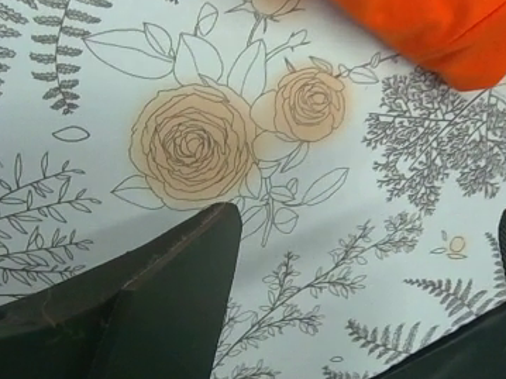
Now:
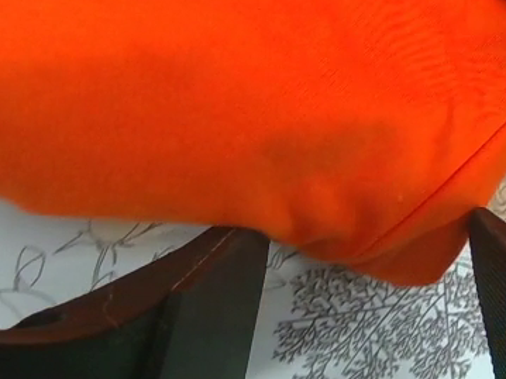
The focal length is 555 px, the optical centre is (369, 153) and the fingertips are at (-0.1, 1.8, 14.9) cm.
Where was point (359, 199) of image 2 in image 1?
out of view
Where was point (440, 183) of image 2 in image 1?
out of view
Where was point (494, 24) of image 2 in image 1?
out of view
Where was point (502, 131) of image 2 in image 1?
out of view
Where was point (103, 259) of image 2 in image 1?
[256, 28]
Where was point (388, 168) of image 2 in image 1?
out of view
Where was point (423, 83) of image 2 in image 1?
out of view
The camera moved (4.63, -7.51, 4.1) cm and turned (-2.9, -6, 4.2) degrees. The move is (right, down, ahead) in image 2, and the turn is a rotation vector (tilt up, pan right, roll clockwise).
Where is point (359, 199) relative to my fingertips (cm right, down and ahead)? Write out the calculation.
Same point in image 1: out of view, so can't triangulate
Depth ≈ 13.3 cm
Right of the camera = (x - centre x) * depth / focal length = (359 - 369) * 13.3 / 555 = -0.2 cm
Down from the camera = (y - centre y) * depth / focal length = (199 - 153) * 13.3 / 555 = 1.1 cm
From the fingertips = (right, down, depth) - fingertips = (-0.2, 1.1, 13.3) - (-0.1, 1.8, 14.9) = (-0.1, -0.7, -1.6) cm
Would the fingertips close on that exact spot? maybe
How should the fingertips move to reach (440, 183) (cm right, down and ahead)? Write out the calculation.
Same point in image 1: out of view, so can't triangulate
Depth ≈ 13.7 cm
Right of the camera = (x - centre x) * depth / focal length = (440 - 369) * 13.7 / 555 = 1.8 cm
Down from the camera = (y - centre y) * depth / focal length = (183 - 153) * 13.7 / 555 = 0.7 cm
From the fingertips = (right, down, depth) - fingertips = (1.8, 0.7, 13.7) - (-0.1, 1.8, 14.9) = (1.9, -1.1, -1.2) cm
Would the fingertips close on that exact spot? maybe
